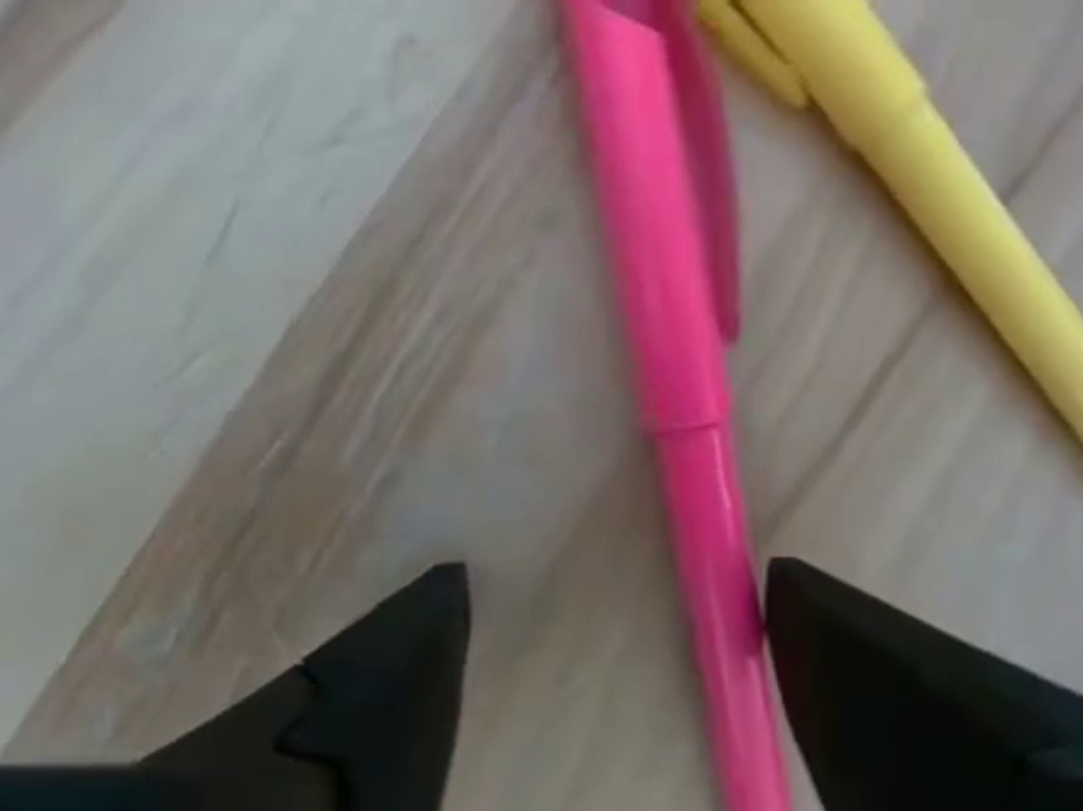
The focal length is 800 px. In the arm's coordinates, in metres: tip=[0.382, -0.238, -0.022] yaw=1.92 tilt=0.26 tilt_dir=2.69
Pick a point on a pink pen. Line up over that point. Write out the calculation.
Pink pen: pixel (663, 367)
Where the gripper would land: (606, 585)
Error right in the image ≈ 0.006 m
Error up in the image ≈ 0.030 m
Image right, in the arm's axes = (cos(yaw), sin(yaw)) = (cos(1.92), sin(1.92)) = (-0.342, 0.940)
Image up, in the arm's axes = (-sin(yaw), cos(yaw)) = (-0.940, -0.342)
Move = error right * image right + error up * image up = 0.006 * (-0.342, 0.940) + 0.030 * (-0.940, -0.342) = (-0.030, -0.005) m
New position = tip + move = (0.382, -0.238) + (-0.030, -0.005) = (0.352, -0.243) m
Distance to move = sqrt((-0.030)^2 + (-0.005)^2) = 0.030 m
Lined up before moving (within 0.02 m)? 0.030 >= 0.02, so no
